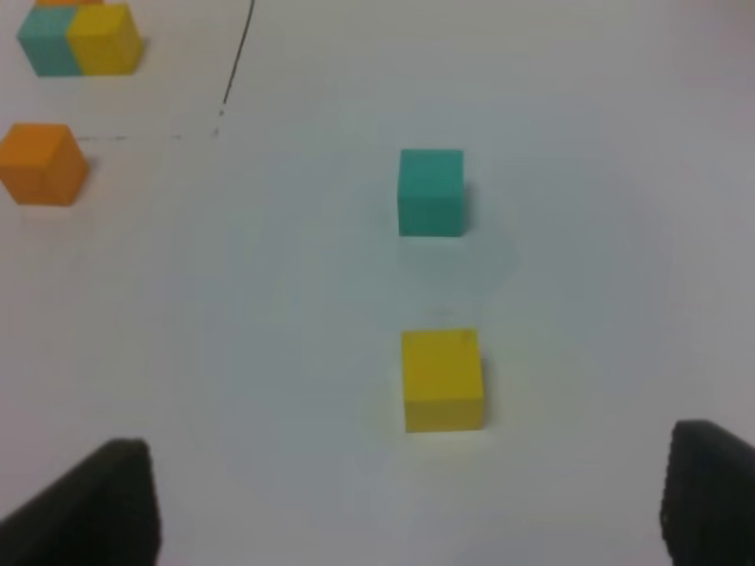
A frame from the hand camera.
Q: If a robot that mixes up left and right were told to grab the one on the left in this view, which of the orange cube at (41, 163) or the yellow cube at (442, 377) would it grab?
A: The yellow cube.
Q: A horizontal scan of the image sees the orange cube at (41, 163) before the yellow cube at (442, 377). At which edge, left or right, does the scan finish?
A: Right.
